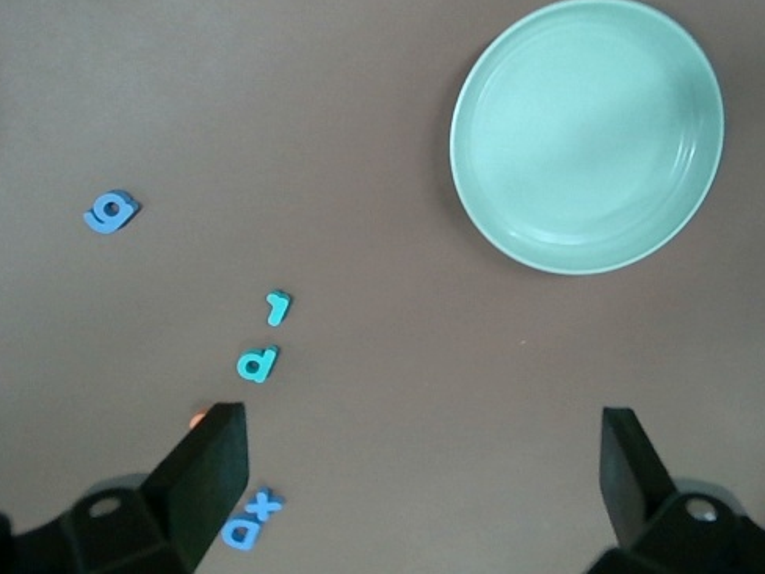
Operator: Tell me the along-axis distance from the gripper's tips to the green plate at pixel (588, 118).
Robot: 0.293 m
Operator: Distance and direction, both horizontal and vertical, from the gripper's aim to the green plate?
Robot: 0.101 m to the right, then 0.086 m up
